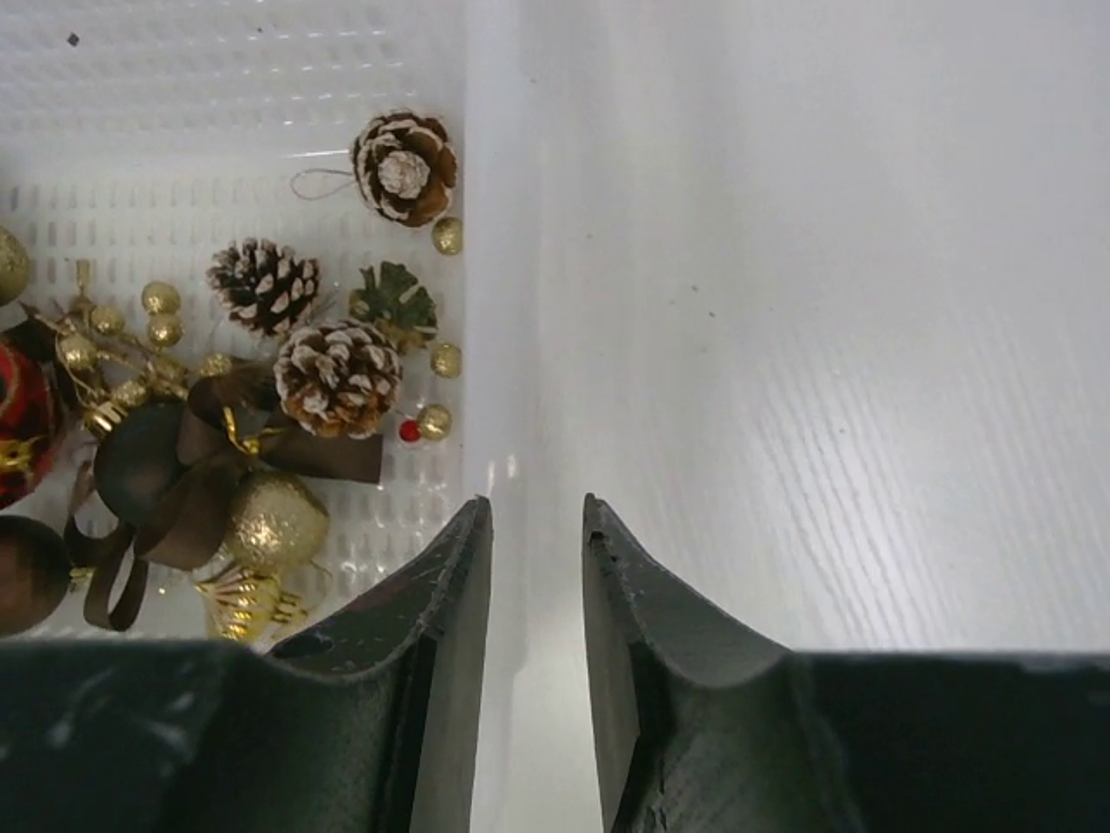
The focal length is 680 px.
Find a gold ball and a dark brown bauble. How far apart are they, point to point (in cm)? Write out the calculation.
Gold ball: pixel (280, 521), depth ≈ 24.1 cm
Dark brown bauble: pixel (136, 467), depth ≈ 23.5 cm
Difference across the image ≈ 5.2 cm
Depth difference = 24.1 − 23.5 = 0.6 cm
Straight-line distance = √(difference across the image² + depth difference²) = √(5.2² + 0.6²) = 5.2 cm
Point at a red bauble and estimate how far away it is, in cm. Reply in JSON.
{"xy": [28, 403], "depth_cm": 23.8}
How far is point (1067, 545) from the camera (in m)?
0.239
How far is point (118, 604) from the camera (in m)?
0.260
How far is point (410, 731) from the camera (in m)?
0.057
